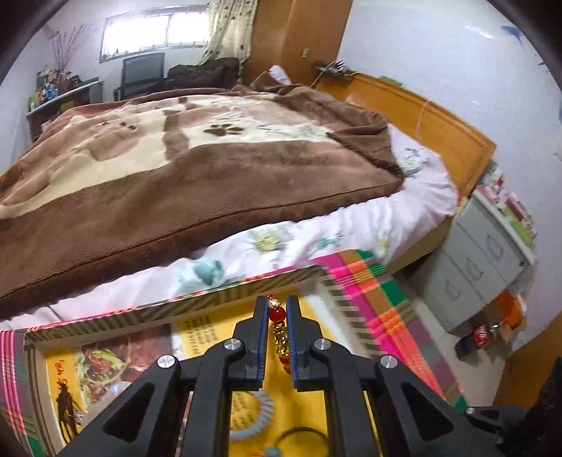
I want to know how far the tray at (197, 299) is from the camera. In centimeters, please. 16.4 centimeters
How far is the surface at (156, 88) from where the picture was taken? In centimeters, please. 135.5 centimeters
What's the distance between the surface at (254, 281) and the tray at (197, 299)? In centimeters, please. 5.1 centimeters
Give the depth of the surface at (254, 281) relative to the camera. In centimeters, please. 18.3 centimeters
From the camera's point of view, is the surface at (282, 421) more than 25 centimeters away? nope
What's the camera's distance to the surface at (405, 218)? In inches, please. 19.6 inches
